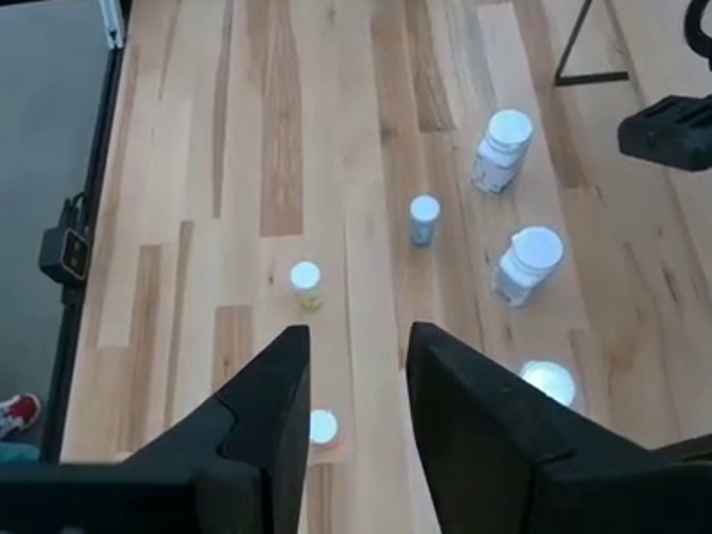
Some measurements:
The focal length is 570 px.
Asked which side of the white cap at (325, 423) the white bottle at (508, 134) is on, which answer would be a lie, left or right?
left
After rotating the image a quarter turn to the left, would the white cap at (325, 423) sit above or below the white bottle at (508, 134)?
below
